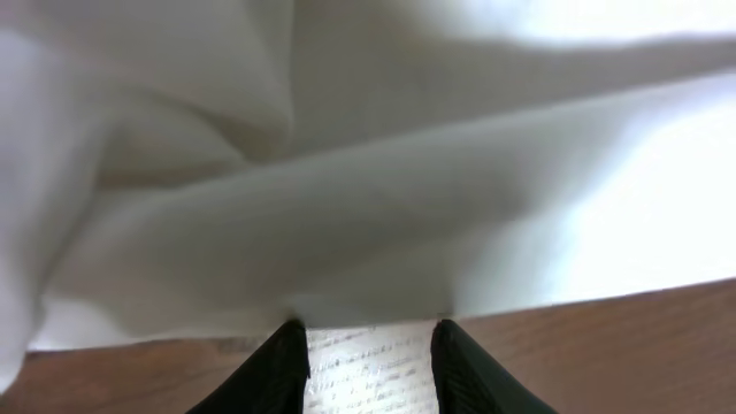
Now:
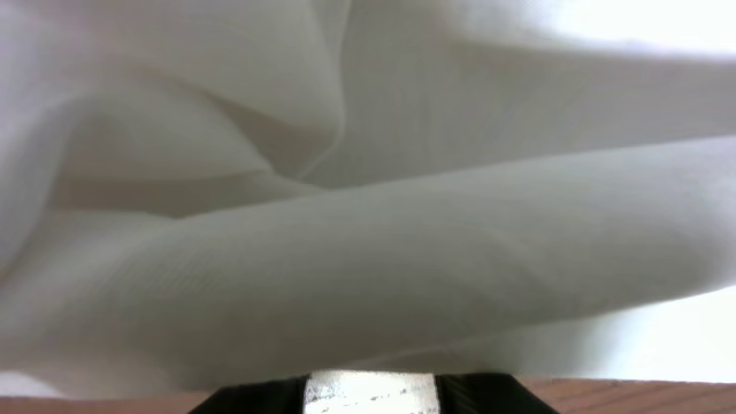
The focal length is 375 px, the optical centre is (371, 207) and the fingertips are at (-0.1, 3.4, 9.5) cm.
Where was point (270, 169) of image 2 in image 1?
[240, 156]
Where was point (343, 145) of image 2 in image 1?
[293, 135]
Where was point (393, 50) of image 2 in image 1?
[339, 46]
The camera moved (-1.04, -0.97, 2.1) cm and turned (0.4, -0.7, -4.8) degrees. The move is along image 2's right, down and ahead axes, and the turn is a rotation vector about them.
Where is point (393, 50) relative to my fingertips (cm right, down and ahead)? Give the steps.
In image 1: (339, 46)
Lens distortion: small
Without the rotation = (339, 46) rotated by (-0.4, 0.7, 4.8) degrees = (357, 47)
Shift in x = 357 - 393 = -36 px
Pixels from centre = 357 - 371 = -14 px
Depth = (focal length * move right - pixels from centre * move ahead) / shift = (375 * (-1.04) - (-14) * 2.1) / (-36) = (-390 - (-29.4)) / (-36) = -360.6 / (-36) = 10.0 cm
Right of the camera = (x - centre x) * depth / focal length = (393 - 371) * 10.0 / 375 = 0.6 cm
Down from the camera = (y - centre y) * depth / focal length = (50 - 207) * 10.0 / 375 = -4.2 cm
Offset = (right, down, depth) - fingertips = (0.6, -4.2, 10.0) - (-0.1, 3.4, 9.5) = (0.7, -7.6, 0.5) cm
Is that point where the fingertips would close? no
